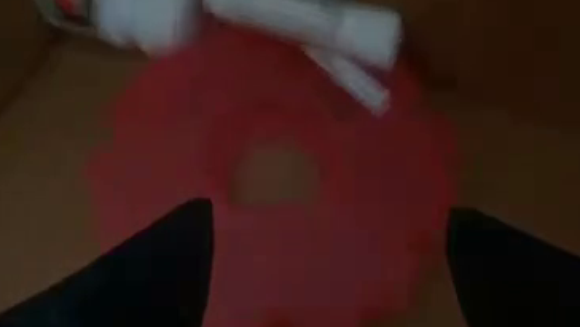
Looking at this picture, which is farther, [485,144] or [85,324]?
[485,144]

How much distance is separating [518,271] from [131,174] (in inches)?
6.69

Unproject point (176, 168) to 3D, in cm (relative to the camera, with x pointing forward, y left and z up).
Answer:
(21.5, 4.7, -0.2)

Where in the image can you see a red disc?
(271, 206)

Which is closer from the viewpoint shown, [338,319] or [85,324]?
[85,324]

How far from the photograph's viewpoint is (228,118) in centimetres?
22.0

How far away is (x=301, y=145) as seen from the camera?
8.56 inches

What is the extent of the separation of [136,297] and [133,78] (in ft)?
0.603

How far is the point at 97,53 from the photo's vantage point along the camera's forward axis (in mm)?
245

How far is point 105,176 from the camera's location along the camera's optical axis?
0.721 ft

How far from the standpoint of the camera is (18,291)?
0.208 meters

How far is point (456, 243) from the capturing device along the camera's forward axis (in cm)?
10.4

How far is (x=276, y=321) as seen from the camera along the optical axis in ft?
0.625

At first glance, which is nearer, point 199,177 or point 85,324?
point 85,324

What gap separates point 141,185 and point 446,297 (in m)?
0.128

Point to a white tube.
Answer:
(247, 3)

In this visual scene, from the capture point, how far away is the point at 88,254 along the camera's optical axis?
0.691 ft

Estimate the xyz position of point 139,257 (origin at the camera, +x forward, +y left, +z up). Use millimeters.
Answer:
(78, 23, -14)
